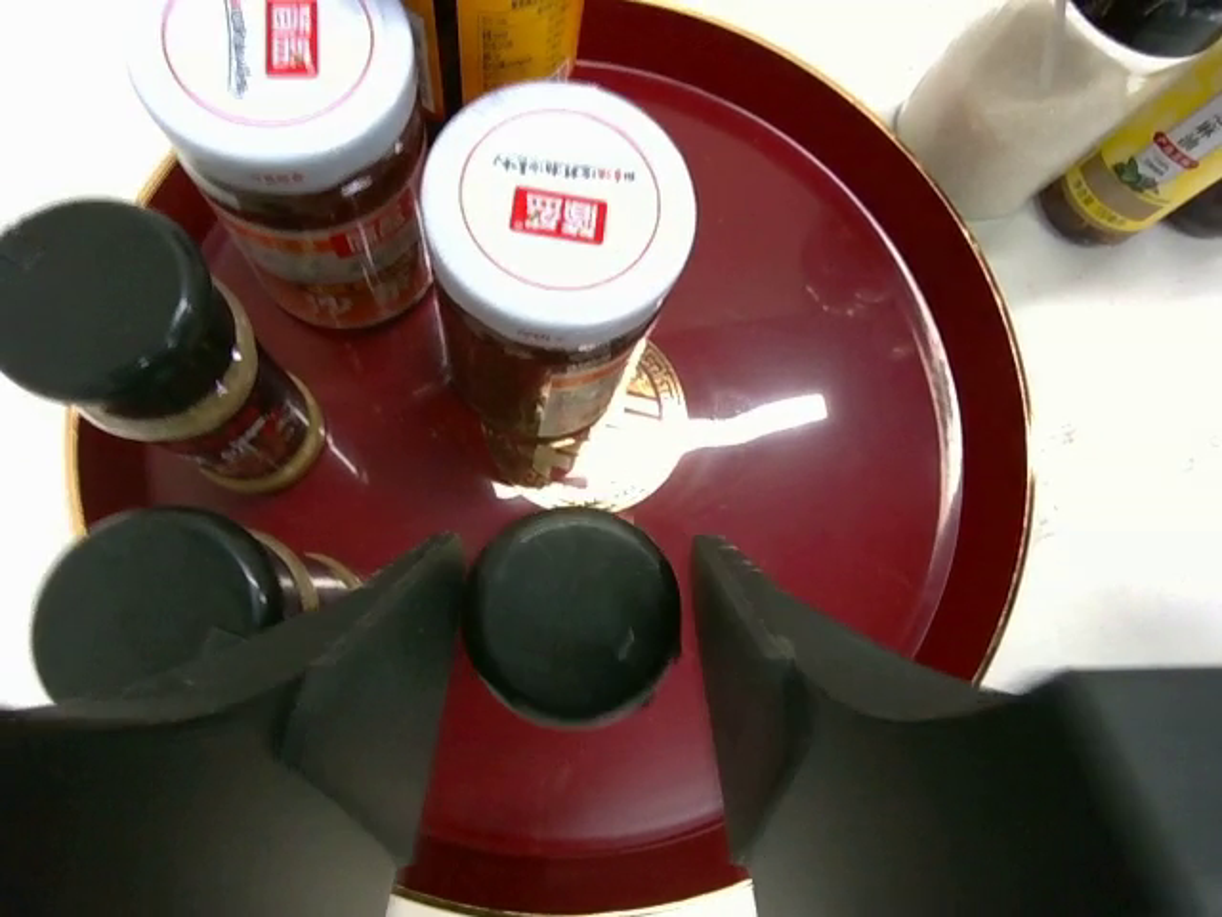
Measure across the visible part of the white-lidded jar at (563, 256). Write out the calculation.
Physical size ≈ 5.8 cm
Edges: (437, 279), (693, 233)
Size in the image = √((693 − 437)² + (279 − 233)²) = 260 px
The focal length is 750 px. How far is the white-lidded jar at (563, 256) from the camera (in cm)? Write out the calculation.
Depth = focal length × physical size / size in the image = 750 × 5.8 / 260 = 16.7 cm
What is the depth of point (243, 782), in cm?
6.2
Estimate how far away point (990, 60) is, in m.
0.245
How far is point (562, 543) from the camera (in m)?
0.130
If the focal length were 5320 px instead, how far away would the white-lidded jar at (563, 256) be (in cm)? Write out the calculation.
Depth = focal length × physical size / size in the image = 5320 × 5.8 / 260 = 118.7 cm
